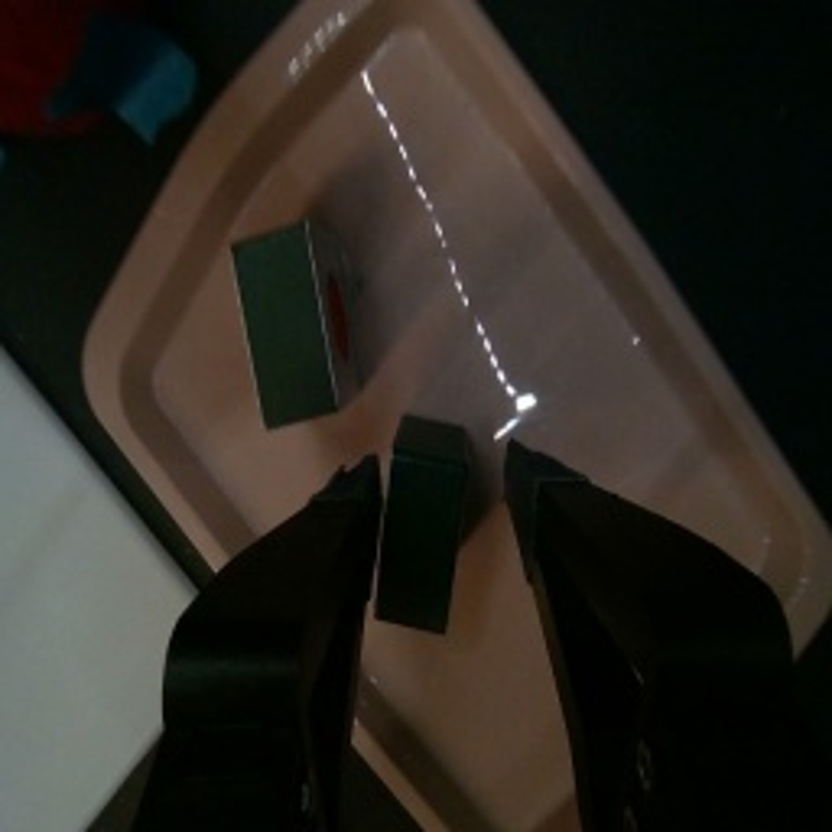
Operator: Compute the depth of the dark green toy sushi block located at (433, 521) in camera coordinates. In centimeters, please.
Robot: 13.0
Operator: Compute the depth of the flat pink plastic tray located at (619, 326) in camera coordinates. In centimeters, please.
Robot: 16.2
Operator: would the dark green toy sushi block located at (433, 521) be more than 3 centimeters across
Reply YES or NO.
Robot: NO
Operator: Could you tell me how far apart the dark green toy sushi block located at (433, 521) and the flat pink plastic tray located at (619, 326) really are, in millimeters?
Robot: 80
